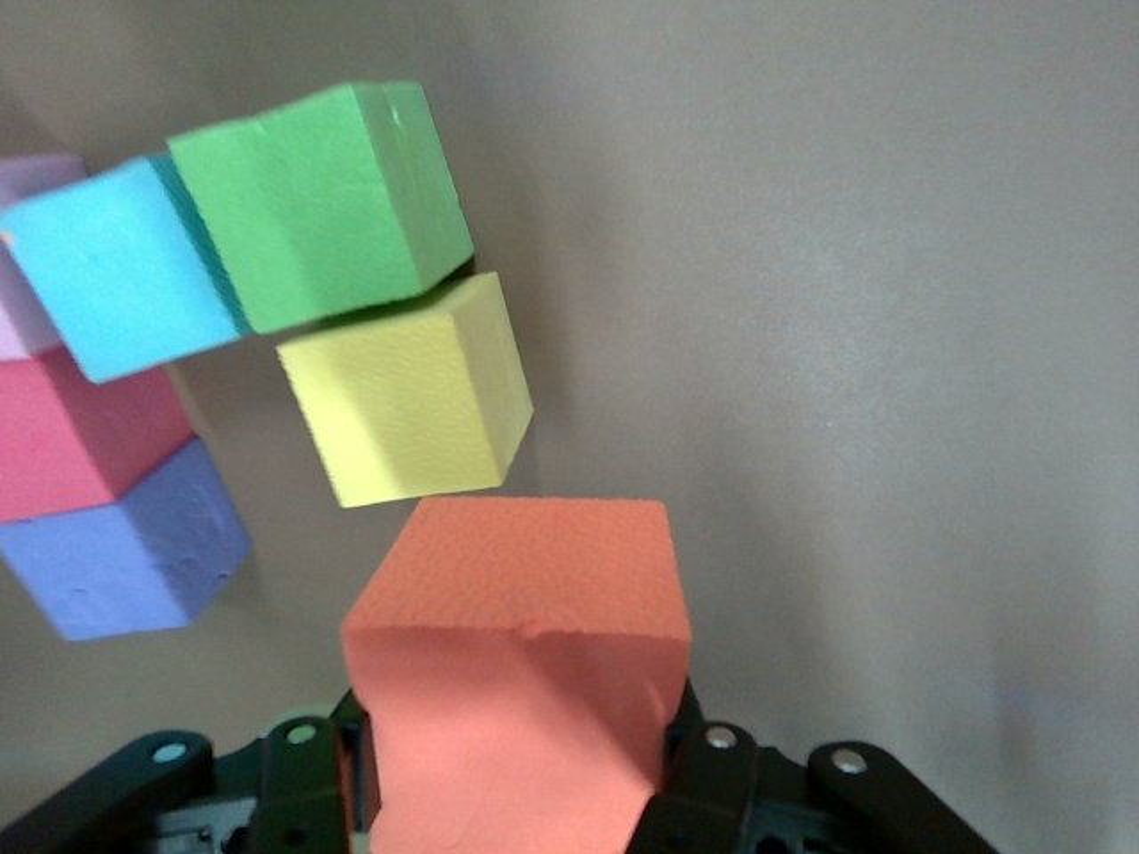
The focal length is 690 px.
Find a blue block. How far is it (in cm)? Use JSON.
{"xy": [132, 564], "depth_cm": 27.3}
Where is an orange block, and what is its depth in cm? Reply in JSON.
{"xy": [520, 632], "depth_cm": 11.2}
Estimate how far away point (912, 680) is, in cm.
32.3
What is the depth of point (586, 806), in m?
0.122
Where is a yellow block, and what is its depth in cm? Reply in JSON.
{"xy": [410, 390], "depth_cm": 21.8}
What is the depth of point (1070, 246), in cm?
23.7
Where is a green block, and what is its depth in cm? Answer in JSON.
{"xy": [326, 196], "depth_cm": 19.8}
